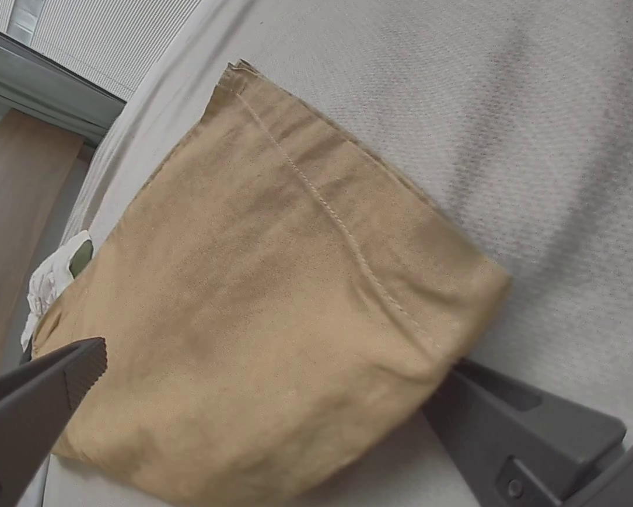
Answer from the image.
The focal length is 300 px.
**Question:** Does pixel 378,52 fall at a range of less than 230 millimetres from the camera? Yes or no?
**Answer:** Yes.

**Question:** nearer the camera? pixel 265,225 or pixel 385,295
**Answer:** Pixel 385,295 is closer.

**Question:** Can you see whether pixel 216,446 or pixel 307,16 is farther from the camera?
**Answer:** That's pixel 307,16.

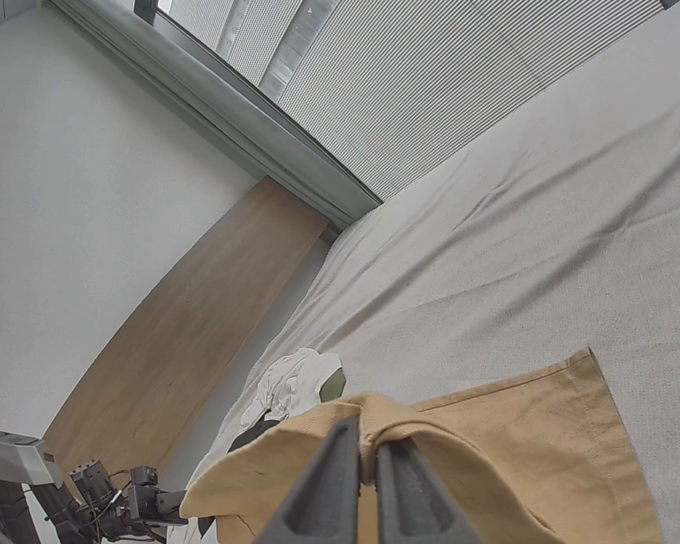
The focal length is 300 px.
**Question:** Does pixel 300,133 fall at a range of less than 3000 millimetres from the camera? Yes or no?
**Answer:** Yes.

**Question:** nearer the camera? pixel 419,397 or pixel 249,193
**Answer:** Pixel 419,397 is closer.

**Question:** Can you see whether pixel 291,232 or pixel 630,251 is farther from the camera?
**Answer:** That's pixel 291,232.

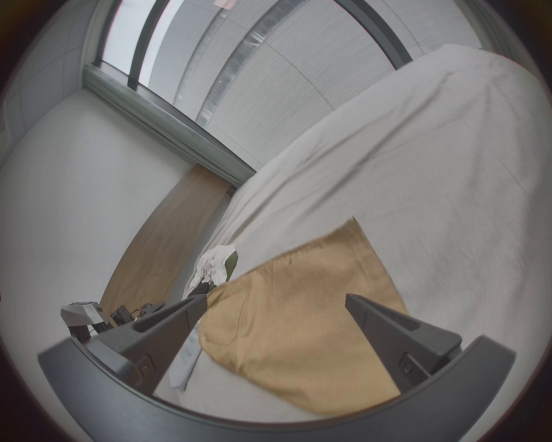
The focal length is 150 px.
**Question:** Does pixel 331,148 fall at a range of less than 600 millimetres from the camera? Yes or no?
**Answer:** Yes.

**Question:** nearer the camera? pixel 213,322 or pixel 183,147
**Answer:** Pixel 213,322 is closer.

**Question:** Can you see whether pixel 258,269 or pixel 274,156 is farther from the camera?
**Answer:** That's pixel 274,156.

